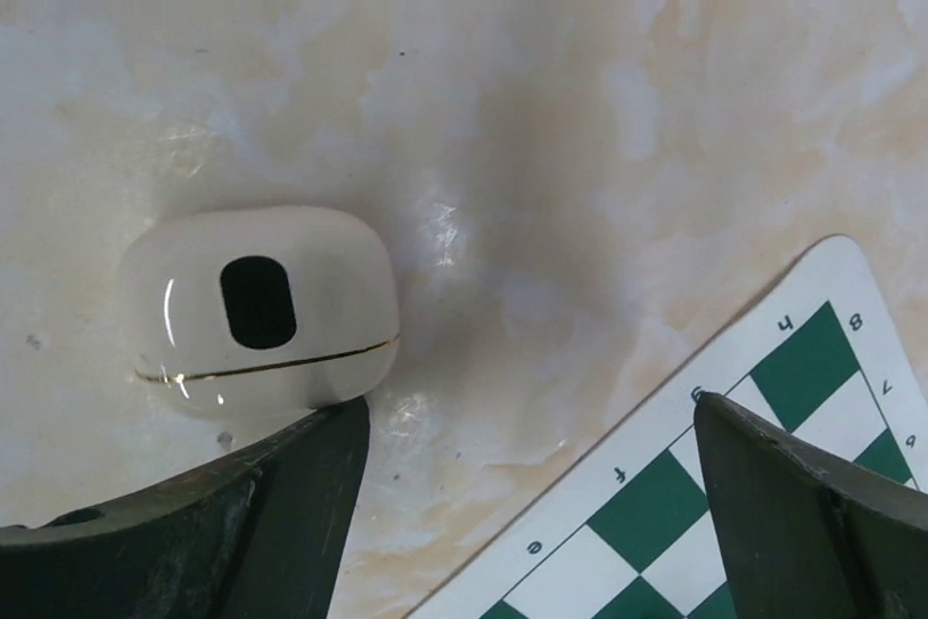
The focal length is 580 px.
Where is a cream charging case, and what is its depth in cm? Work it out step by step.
Position in the image: (258, 295)
Edge pixels: (250, 210), (269, 412)
Apparent span = sqrt((269 - 250)^2 + (412 - 210)^2) = 203 px
Actual span ≈ 4.4 cm
Distance from the camera = focal length * actual span / apparent span = 580 * 4.4 / 203 = 12.6 cm
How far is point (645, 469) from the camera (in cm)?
19.3
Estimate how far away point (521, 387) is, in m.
0.167
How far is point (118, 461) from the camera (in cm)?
13.6
